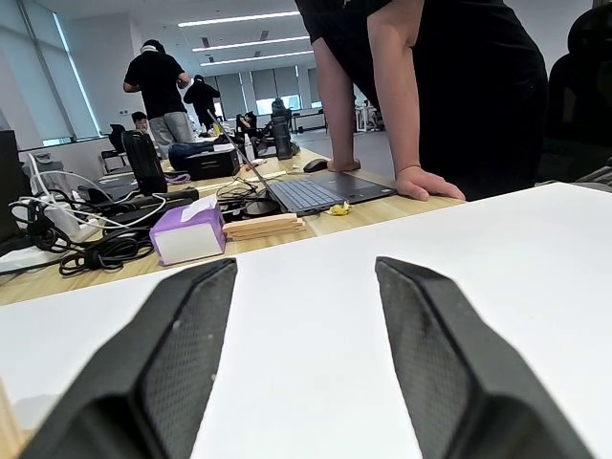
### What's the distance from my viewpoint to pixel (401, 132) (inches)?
24.9 in

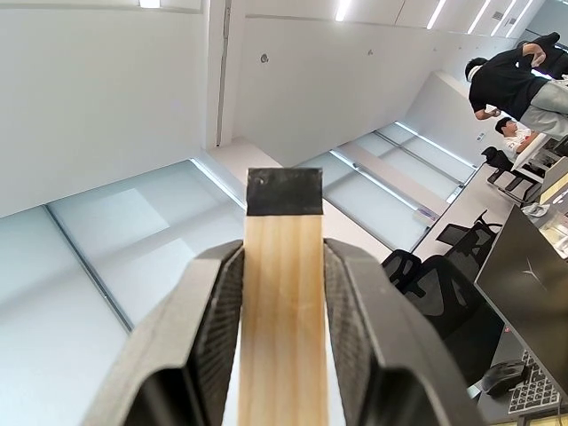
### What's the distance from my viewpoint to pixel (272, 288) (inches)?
3.7 in

